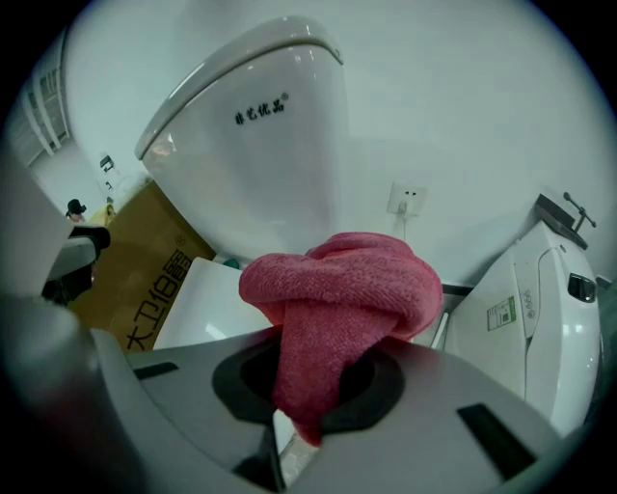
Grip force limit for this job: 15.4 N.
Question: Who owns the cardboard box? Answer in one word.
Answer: Unknown

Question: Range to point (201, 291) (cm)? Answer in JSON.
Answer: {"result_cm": 26.8}

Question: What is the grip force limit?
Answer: The grip force limit is 15.4 N.

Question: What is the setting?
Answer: It is an indoor space with a white toilet against a pale wall.

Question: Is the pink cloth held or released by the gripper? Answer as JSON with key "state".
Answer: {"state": "held"}

